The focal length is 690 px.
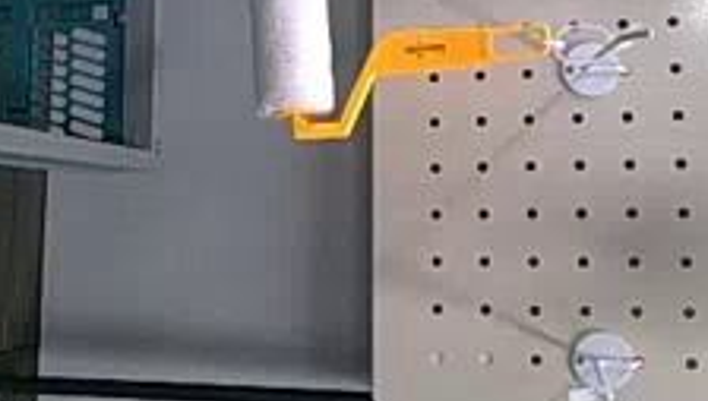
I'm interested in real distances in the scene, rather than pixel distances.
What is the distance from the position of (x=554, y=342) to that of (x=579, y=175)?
3.99 inches

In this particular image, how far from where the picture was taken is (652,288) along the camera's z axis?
0.409 meters

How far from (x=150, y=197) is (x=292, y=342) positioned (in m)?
0.150

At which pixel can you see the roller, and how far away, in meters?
(317,45), 0.361 meters

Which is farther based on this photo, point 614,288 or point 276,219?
point 276,219

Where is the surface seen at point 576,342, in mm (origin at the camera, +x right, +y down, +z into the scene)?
(131, 83, 414)

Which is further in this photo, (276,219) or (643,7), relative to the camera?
(276,219)

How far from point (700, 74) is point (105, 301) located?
43.1cm

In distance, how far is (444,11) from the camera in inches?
17.13

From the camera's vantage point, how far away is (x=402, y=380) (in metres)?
0.428

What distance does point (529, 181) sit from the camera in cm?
42.2

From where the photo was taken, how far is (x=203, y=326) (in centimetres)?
49.7

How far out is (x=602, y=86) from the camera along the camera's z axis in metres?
0.416

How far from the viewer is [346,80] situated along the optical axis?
0.479 metres

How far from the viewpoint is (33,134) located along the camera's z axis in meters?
0.261

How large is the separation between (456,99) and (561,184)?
0.270ft

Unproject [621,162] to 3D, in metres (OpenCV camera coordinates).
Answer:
(0.160, -0.023, 0.414)

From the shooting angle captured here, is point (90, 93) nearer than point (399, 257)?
Yes
